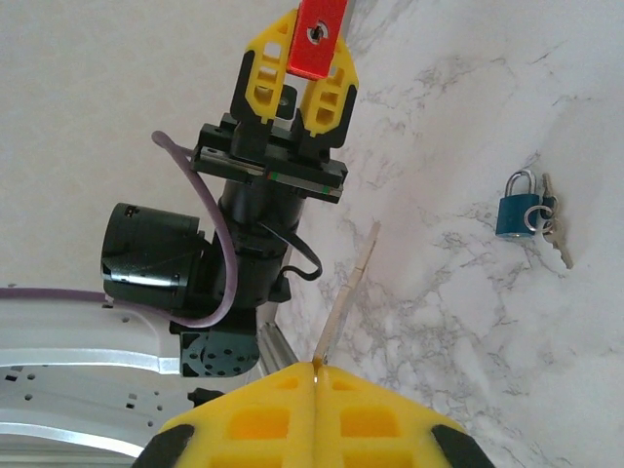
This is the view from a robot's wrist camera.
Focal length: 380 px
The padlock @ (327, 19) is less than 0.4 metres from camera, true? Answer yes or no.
Yes
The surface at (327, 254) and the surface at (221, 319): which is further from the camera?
The surface at (327, 254) is farther.
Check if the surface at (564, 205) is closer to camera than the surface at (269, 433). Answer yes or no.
No
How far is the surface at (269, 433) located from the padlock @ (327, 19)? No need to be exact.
roughly 0.18 metres
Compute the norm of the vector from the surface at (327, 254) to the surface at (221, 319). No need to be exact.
Straight line: 0.26 metres.
